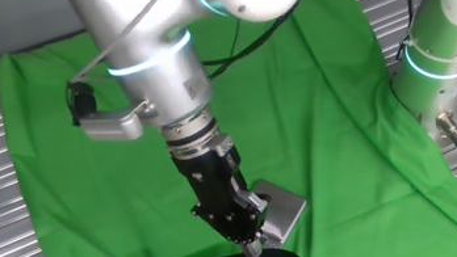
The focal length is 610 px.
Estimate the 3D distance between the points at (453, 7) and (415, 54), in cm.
14.1
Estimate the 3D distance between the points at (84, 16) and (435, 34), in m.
0.59
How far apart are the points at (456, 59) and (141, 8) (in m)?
0.61
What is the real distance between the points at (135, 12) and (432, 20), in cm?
54.6
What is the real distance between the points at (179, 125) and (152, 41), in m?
0.10
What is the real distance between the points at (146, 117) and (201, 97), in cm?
6.7
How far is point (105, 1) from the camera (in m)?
0.61
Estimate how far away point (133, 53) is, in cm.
64.1
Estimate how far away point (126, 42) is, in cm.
63.4
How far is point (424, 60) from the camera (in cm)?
105.5
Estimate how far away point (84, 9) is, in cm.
62.1
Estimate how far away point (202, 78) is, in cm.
69.9
